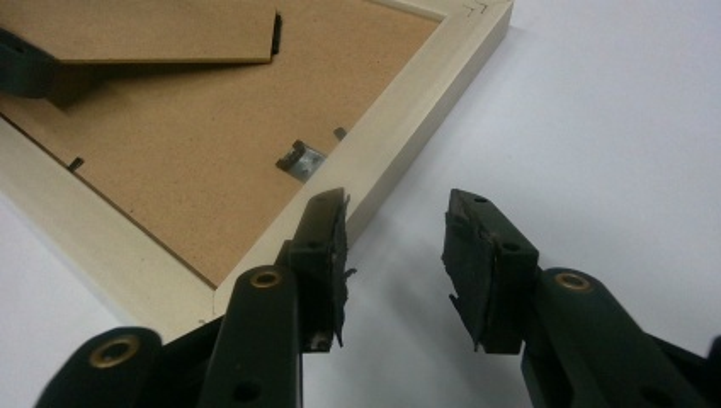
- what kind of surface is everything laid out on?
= It's a plain, smooth white surface.
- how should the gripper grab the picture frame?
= pinch one wooden rail between the jaws
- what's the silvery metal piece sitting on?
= the brown backing board
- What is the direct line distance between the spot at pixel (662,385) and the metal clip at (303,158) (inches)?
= 5.2
